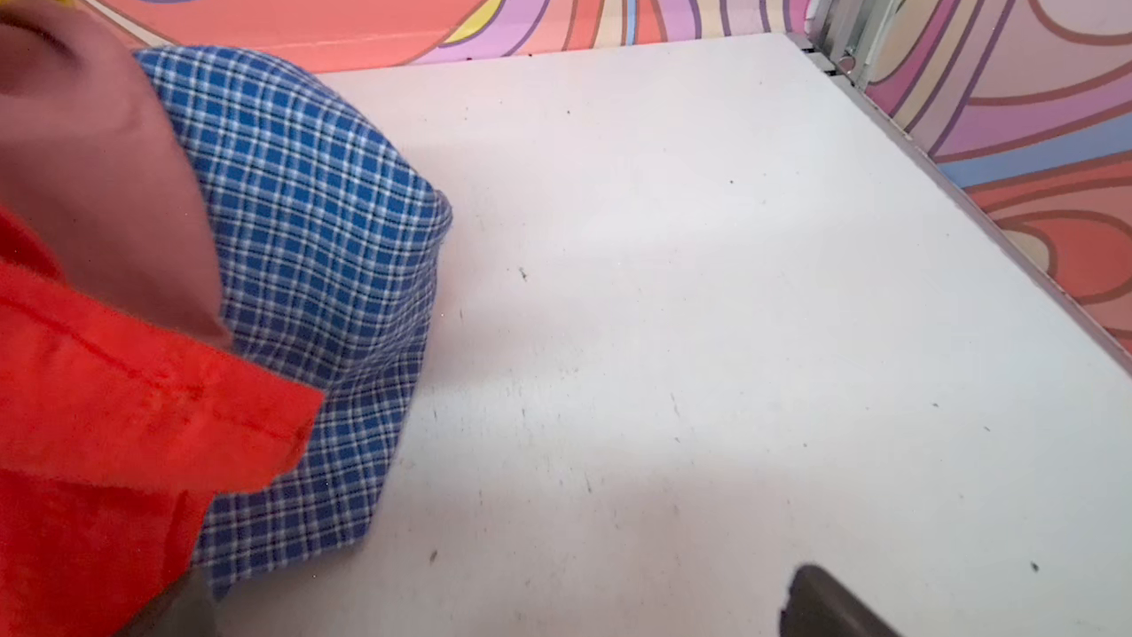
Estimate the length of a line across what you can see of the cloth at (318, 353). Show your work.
Real span ≈ 12.8 cm
Edges: (285, 62), (341, 545)
Span in pixels = √((341 - 285)² + (545 - 62)²) = 486 px
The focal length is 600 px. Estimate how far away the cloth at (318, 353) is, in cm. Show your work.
Depth = focal length × real span / span in pixels = 600 × 12.8 / 486 = 15.8 cm
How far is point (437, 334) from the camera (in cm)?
23.0
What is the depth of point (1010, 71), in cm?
31.7
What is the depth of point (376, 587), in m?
0.169
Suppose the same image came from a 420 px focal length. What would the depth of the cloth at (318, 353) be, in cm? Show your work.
Depth = focal length × real span / span in pixels = 420 × 12.8 / 486 = 11.1 cm
